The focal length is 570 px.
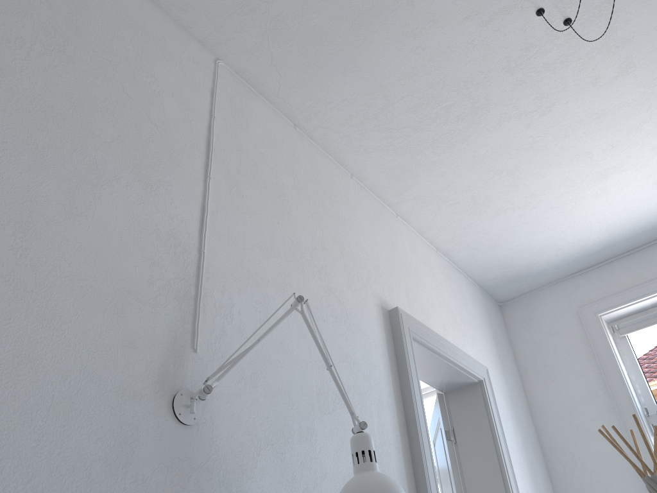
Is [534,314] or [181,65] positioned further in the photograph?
[534,314]

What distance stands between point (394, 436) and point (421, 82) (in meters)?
1.53

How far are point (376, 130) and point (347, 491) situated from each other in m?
1.78

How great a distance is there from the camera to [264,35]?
2.32 metres

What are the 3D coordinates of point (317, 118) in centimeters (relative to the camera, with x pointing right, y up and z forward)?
(-5, 63, 269)

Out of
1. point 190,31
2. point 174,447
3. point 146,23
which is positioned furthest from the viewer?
point 190,31

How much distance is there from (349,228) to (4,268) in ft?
5.52

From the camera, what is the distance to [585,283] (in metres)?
3.86

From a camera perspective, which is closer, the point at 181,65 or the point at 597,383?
the point at 181,65

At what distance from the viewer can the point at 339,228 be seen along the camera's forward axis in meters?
2.63

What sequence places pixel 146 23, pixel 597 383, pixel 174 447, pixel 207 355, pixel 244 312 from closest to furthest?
1. pixel 174 447
2. pixel 207 355
3. pixel 244 312
4. pixel 146 23
5. pixel 597 383

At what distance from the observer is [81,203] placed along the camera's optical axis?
1480 mm

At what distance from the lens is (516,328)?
403cm

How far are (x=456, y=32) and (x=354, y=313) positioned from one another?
1.25m

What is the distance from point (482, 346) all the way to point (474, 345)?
0.13 metres

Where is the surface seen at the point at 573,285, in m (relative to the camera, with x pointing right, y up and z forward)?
(1.68, -0.23, 3.91)

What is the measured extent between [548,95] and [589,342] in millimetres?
1780

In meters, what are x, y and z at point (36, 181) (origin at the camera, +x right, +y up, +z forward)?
(-0.72, 0.17, 1.40)

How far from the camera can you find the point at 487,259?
373 cm

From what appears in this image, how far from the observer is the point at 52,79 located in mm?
1585

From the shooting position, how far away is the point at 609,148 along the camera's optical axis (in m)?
2.98

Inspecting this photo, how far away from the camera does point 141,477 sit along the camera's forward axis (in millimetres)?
1285

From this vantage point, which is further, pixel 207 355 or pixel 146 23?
pixel 146 23
